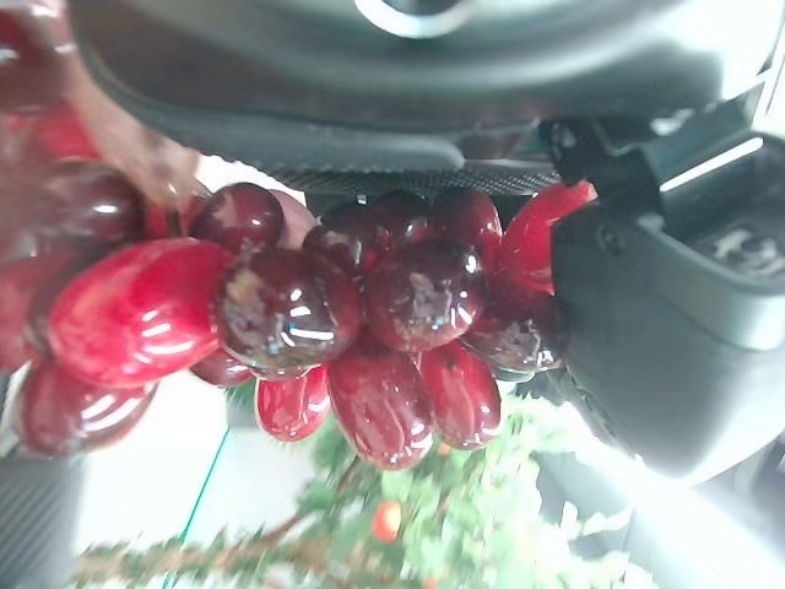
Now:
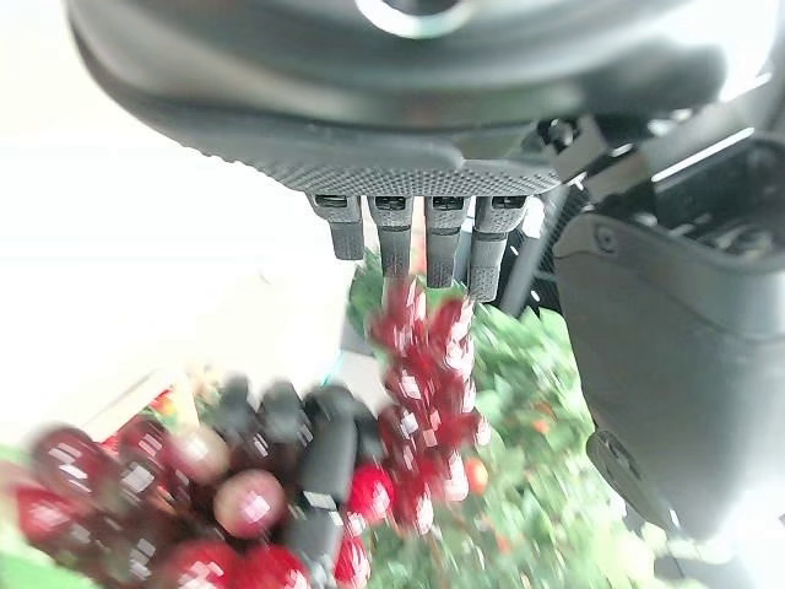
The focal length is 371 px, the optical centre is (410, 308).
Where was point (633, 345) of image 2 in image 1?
on the gripper
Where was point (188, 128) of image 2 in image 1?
on the gripper
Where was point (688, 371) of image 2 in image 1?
on the gripper
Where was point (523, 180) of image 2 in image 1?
on the gripper
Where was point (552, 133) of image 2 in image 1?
on the gripper
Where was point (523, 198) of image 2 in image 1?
on the gripper
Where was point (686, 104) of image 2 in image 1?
on the gripper
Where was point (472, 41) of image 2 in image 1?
on the gripper
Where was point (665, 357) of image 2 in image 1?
on the gripper
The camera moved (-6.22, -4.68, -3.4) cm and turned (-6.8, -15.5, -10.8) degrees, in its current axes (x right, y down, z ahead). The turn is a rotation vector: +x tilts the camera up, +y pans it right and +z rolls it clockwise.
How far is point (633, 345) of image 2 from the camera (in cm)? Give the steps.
Match in image 1: it moves with the camera, so can't triangulate
Depth ~ 6.6 cm
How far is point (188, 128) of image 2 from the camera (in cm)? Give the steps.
Match in image 1: it moves with the camera, so can't triangulate
Depth ~ 5.2 cm
